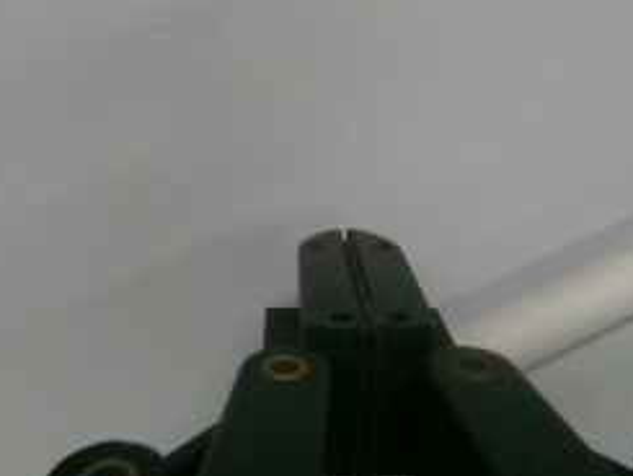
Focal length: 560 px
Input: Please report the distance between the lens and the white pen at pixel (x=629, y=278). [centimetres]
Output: 11.5
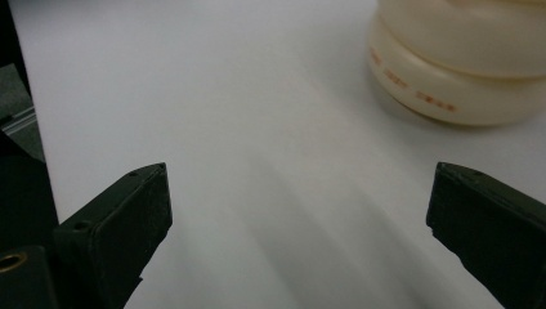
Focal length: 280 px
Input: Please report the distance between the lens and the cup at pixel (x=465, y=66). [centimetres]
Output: 11.2
